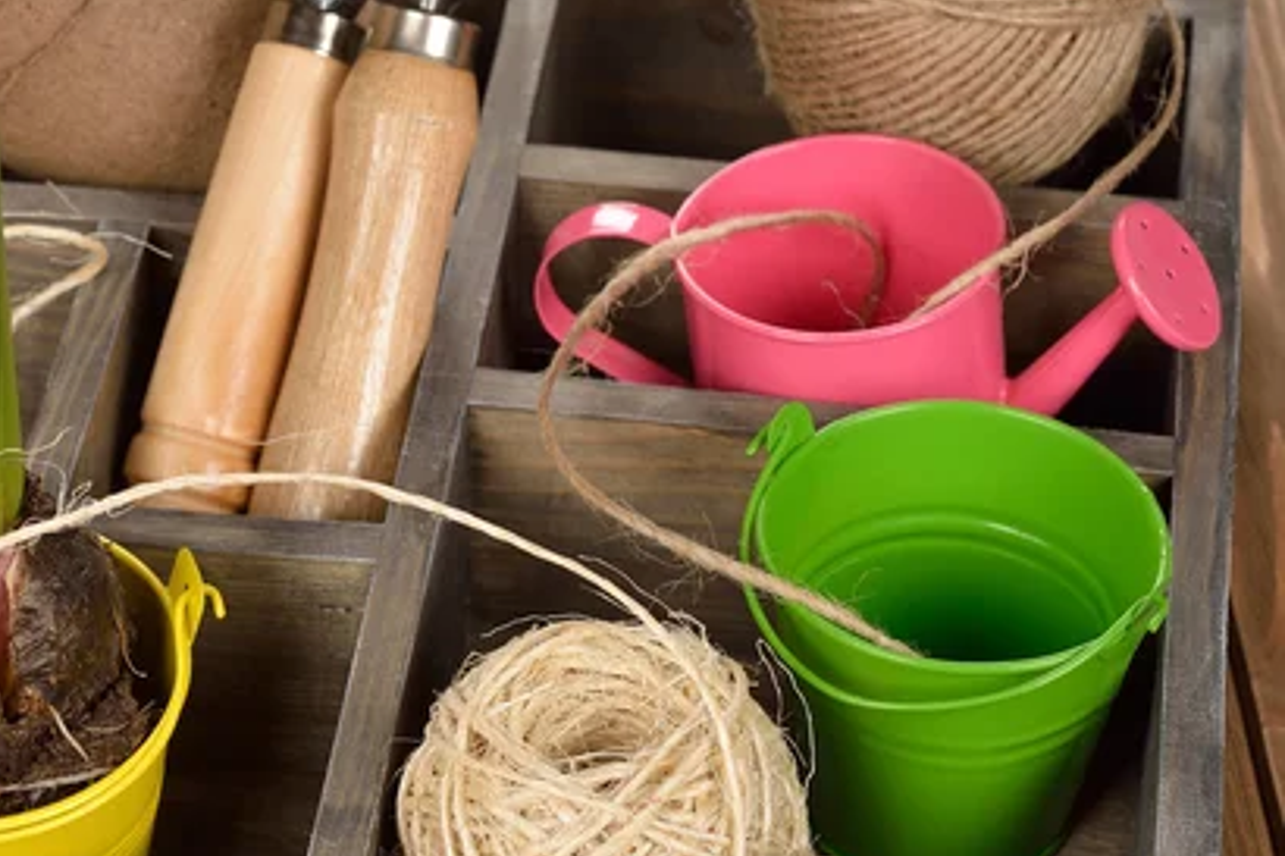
Prompt: Length of the pink watering can? Reply in plain English.
Response: 0.145 m, roughly.

Prompt: Give me the depth of the yellow metal bucket at [26, 838]. Reply in plain English.
Response: Close to 0.788 m.

